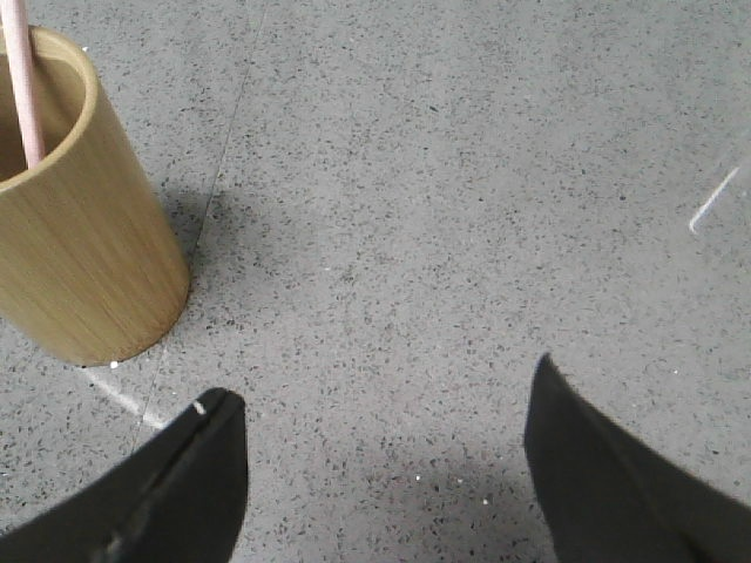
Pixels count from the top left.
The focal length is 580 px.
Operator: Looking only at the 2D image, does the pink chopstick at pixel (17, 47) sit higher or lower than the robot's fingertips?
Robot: The pink chopstick at pixel (17, 47) is higher in the 2D image.
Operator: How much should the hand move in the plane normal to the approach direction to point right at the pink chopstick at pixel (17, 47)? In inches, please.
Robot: Move the gripper 5.0 in to the left and 2.8 in up.
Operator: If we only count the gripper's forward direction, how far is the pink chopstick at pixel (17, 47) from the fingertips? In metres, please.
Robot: Around 0.115 m to go.
